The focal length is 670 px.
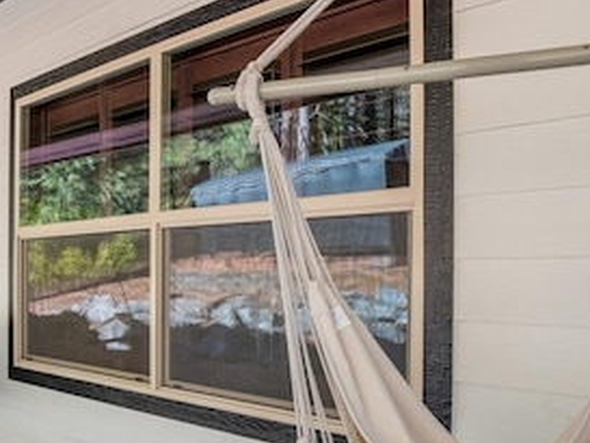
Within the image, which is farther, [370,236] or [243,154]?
[243,154]

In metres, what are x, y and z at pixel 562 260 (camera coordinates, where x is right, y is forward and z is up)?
(0.67, 1.83, -0.11)

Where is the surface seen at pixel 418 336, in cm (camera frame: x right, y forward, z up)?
(35, 201, -34)

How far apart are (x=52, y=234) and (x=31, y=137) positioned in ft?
1.99

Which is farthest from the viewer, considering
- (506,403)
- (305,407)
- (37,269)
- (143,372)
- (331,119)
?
(37,269)

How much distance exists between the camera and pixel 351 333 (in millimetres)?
1428

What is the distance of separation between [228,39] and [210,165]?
19.5 inches

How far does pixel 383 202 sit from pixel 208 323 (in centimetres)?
90

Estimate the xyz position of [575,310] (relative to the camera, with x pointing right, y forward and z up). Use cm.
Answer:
(69, 180, -23)

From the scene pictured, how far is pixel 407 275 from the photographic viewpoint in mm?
2086

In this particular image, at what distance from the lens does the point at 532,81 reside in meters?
1.92

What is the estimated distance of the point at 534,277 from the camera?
186 cm

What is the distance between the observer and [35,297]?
3.41 metres

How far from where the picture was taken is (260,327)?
8.10 feet

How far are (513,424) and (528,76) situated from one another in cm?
93

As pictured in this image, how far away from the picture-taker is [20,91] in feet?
11.6

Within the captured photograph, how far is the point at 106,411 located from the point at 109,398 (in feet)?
0.41

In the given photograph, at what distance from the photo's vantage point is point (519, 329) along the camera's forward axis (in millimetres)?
1868

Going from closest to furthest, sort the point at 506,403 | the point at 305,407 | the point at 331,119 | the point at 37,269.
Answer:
the point at 305,407 < the point at 506,403 < the point at 331,119 < the point at 37,269

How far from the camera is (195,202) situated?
2.69 m

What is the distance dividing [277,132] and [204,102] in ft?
1.44

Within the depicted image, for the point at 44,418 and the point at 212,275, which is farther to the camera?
the point at 44,418

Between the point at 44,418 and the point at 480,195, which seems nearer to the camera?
the point at 480,195
